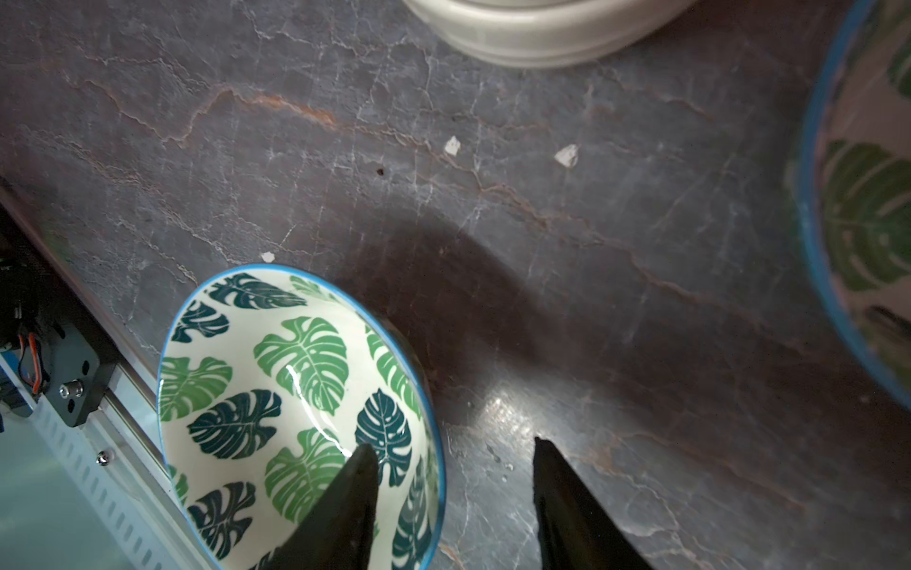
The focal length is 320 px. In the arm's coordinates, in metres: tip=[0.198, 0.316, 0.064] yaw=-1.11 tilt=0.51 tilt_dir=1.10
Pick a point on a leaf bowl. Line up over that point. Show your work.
Leaf bowl: pixel (292, 378)
Where the gripper would land: (487, 394)
Gap right in the picture ≈ -0.093 m
Gap up in the picture ≈ 0.001 m
Picture right, in the arm's axes = (cos(yaw), sin(yaw)) = (cos(-1.11), sin(-1.11)) = (0.445, -0.896)
Picture up, in the arm's axes = (-sin(yaw), cos(yaw)) = (0.896, 0.445)
Move = gap right * picture right + gap up * picture up = -0.093 * (0.445, -0.896) + 0.001 * (0.896, 0.445) = (-0.040, 0.084) m
Goal = tip + move = (0.198, 0.316) + (-0.040, 0.084) = (0.158, 0.400) m
Distance to move = sqrt((-0.040)^2 + 0.084^2) = 0.093 m
Already lined up (within 0.02 m)? 0.093 >= 0.02, so no
